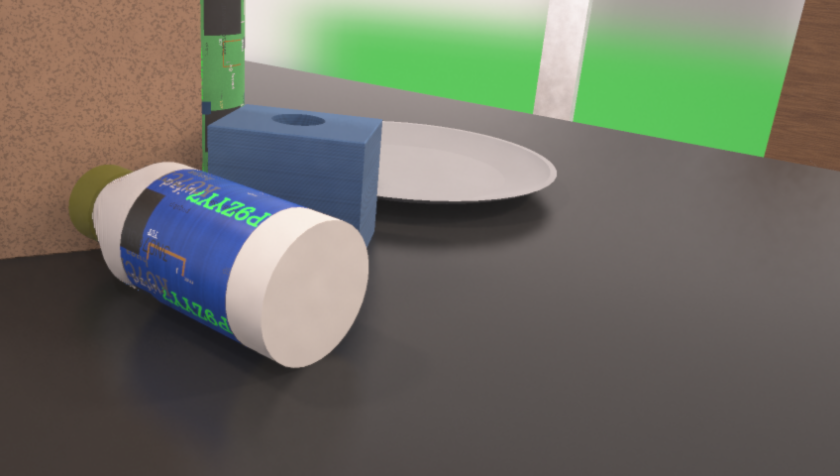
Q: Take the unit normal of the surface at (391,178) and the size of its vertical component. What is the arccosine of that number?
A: 0 deg.
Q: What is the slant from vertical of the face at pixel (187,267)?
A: 12 deg.
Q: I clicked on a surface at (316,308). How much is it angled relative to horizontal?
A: 90 deg.
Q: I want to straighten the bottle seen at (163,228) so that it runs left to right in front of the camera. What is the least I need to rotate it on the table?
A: 36 deg.
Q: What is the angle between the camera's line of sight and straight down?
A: 69 deg.
